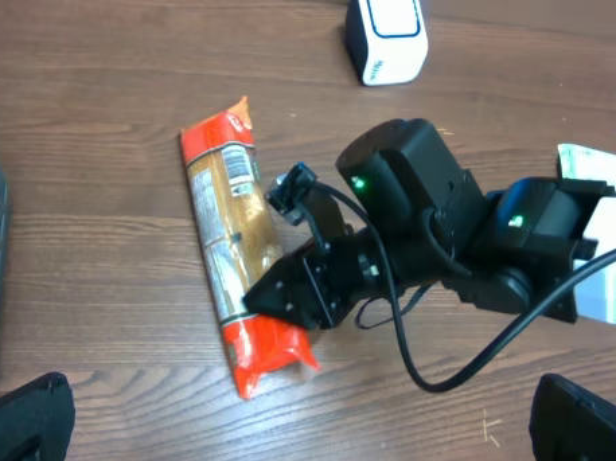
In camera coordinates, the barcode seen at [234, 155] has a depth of 18.0 inches.
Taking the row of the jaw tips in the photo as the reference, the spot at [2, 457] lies below it.
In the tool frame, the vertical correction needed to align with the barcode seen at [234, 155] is 1.8 inches down.
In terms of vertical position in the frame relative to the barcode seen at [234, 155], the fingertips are further down.
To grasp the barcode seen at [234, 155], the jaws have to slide left.
